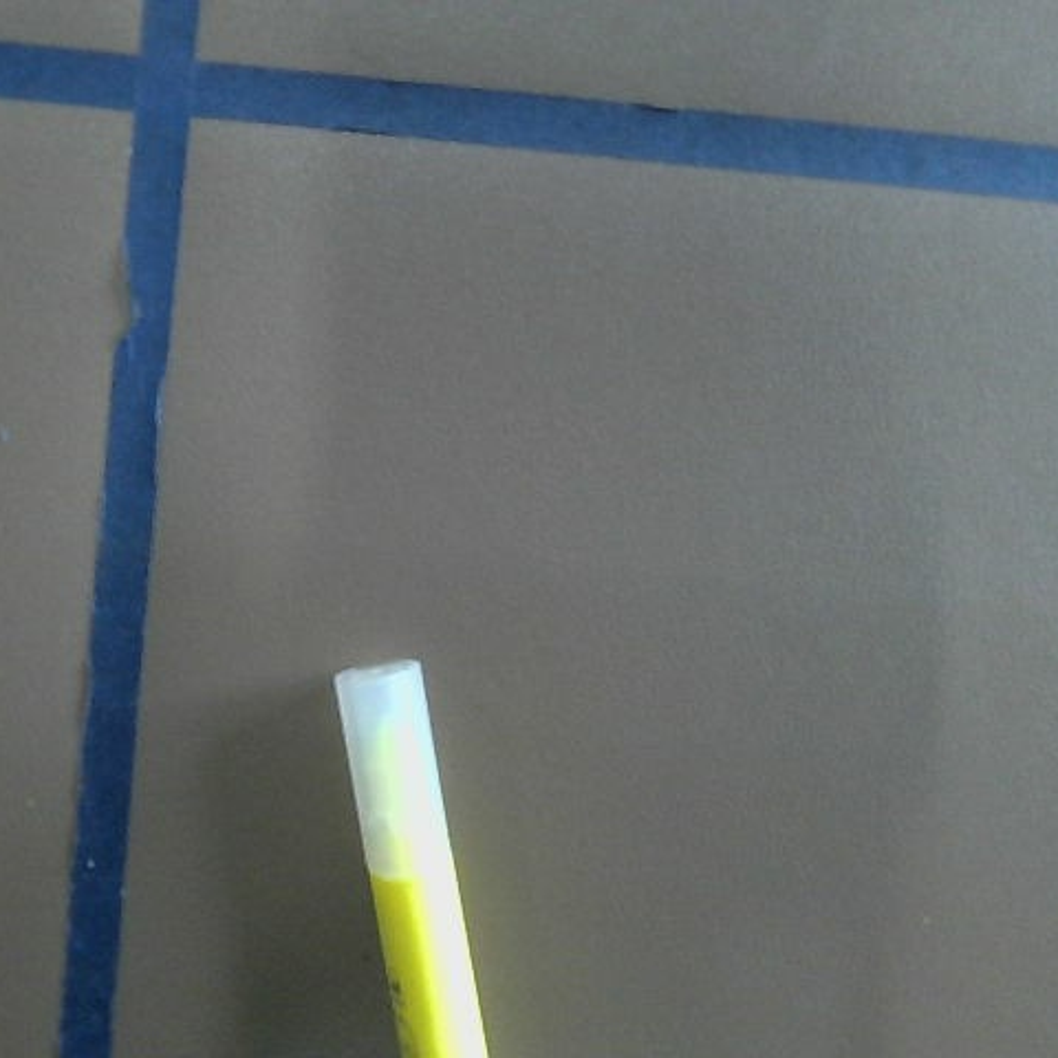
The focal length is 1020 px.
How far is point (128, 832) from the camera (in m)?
0.190
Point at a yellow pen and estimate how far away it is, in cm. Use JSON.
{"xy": [384, 717], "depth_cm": 17.9}
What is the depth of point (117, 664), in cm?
18.8
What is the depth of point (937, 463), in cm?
19.0
